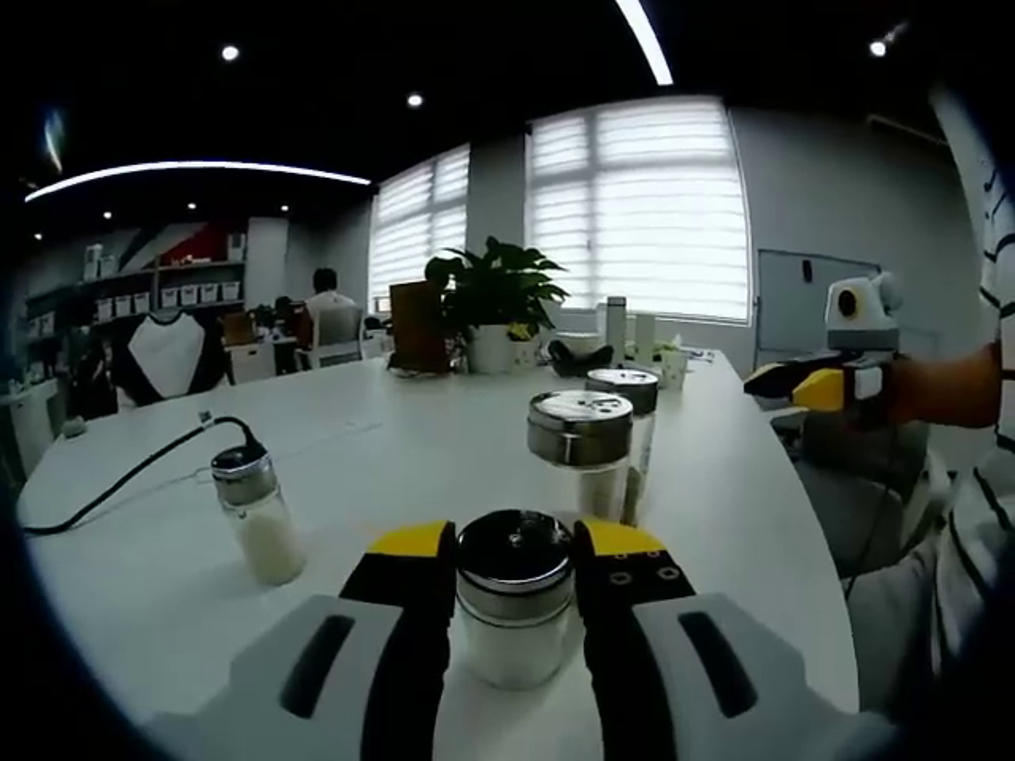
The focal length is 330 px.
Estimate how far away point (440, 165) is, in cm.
303.0
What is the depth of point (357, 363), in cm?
104.3
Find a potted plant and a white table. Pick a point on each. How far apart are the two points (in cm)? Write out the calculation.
Potted plant: pixel (495, 292), depth: about 84.1 cm
White table: pixel (381, 444), depth: about 39.4 cm
Gap in the image plane: about 32.4 cm
Depth gap = 84.1 - 39.4 = 44.7 cm
Total distance = sqrt(gap in the image plane^2 + depth gap^2) = sqrt(32.4^2 + 44.7^2) = 55.2 cm
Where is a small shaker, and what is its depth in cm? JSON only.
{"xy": [254, 516], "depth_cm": 13.6}
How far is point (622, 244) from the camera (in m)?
2.177
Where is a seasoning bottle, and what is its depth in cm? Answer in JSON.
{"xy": [513, 615], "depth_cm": 8.6}
